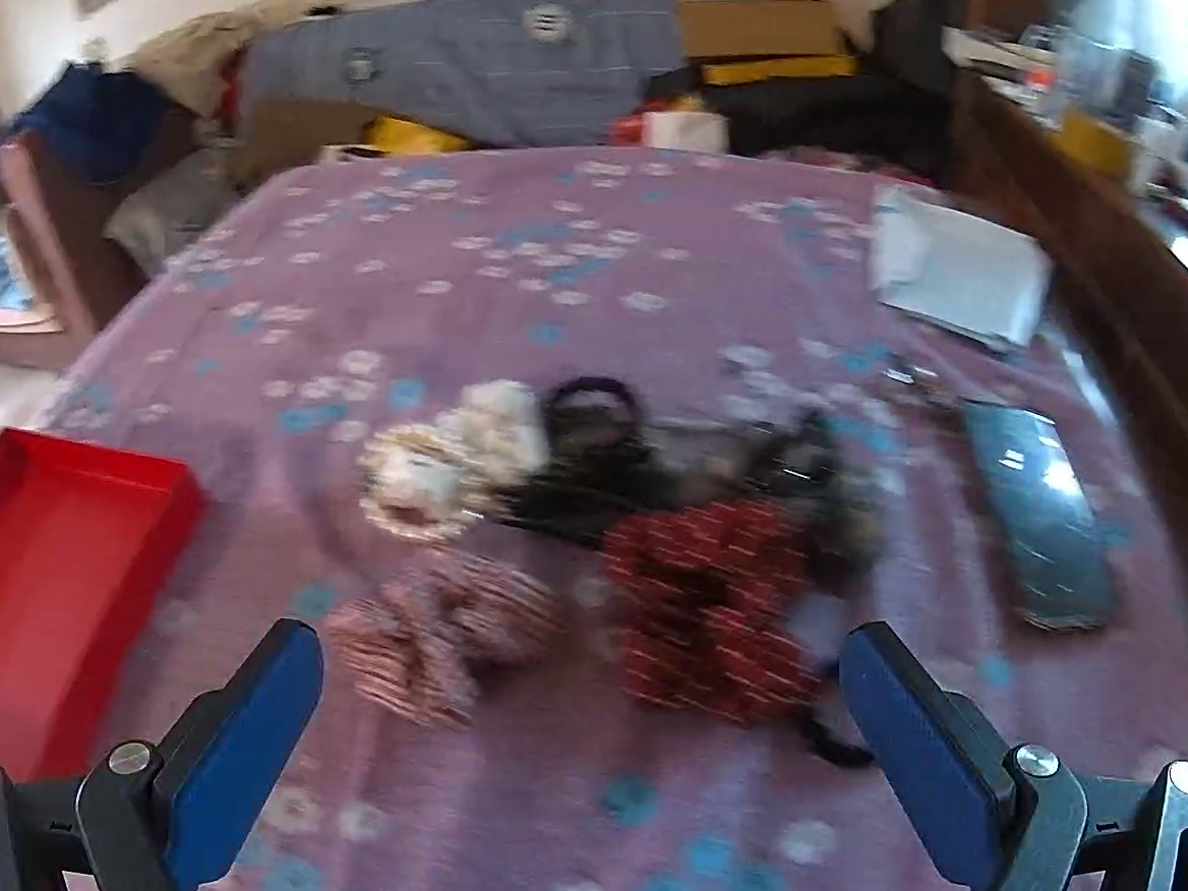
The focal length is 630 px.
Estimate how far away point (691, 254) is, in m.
0.484
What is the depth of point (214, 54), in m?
1.501
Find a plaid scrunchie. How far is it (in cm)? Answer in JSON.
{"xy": [708, 579], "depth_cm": 23.7}
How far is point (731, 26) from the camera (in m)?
1.035
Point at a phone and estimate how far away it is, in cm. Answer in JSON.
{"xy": [1036, 501], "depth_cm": 28.9}
